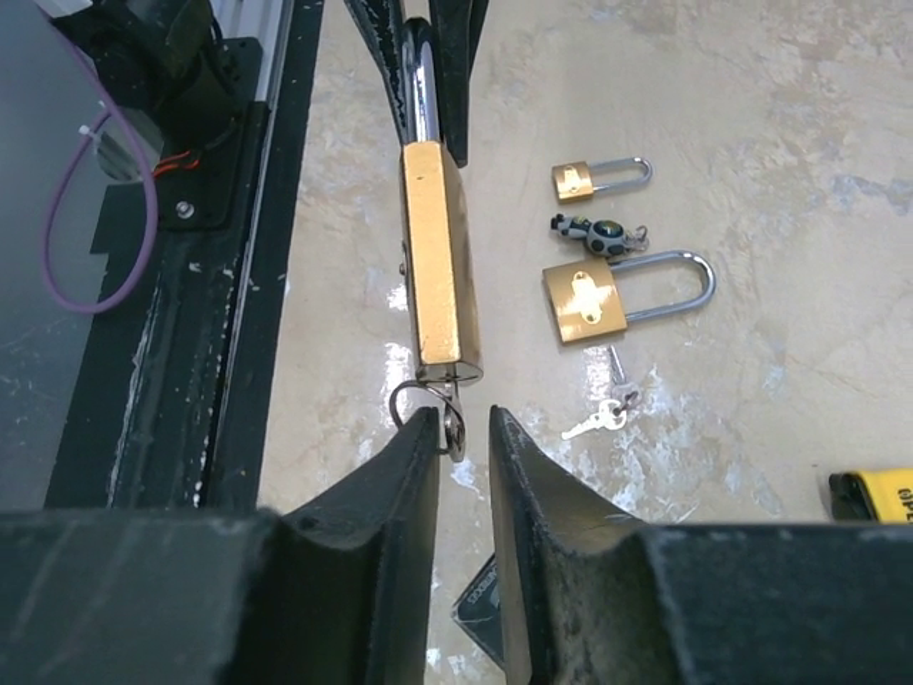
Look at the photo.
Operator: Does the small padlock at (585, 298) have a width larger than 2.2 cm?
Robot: yes
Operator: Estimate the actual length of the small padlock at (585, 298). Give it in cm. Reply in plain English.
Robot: The overall length of the small padlock at (585, 298) works out to 12 cm.
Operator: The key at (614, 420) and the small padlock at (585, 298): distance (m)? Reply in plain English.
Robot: From the key at (614, 420) to the small padlock at (585, 298) it is 0.08 m.
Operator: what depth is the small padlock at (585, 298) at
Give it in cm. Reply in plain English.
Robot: Relative to the camera, the small padlock at (585, 298) sits at a depth of 38 cm.
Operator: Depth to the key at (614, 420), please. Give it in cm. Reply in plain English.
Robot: Seen from the camera, the key at (614, 420) lies at a depth of 37 cm.
